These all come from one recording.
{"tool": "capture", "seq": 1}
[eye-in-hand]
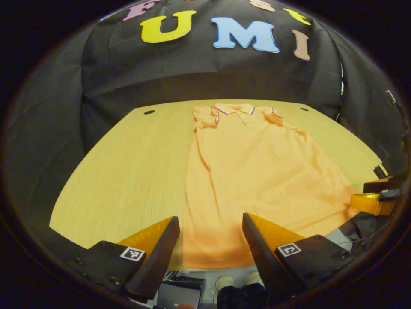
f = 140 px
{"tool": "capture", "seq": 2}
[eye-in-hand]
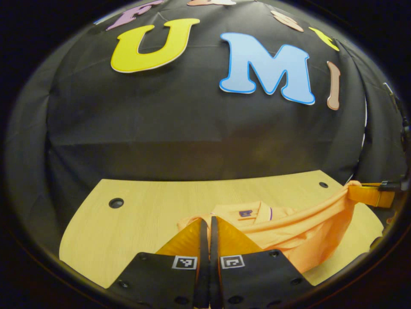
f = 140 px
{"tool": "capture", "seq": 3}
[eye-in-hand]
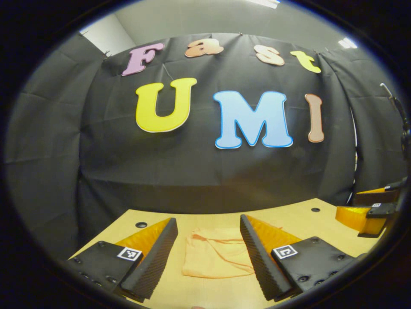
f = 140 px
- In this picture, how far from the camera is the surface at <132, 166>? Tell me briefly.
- 0.655 m.
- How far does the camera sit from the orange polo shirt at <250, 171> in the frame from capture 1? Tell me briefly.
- About 0.257 m.
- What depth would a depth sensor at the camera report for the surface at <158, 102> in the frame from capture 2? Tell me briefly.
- Estimated at 0.404 m.
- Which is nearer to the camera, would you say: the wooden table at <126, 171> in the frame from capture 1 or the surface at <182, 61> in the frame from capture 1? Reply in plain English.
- The wooden table at <126, 171> in the frame from capture 1, by the look of it.
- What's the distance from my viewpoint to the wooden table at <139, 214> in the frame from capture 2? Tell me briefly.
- 0.339 m, roughly.
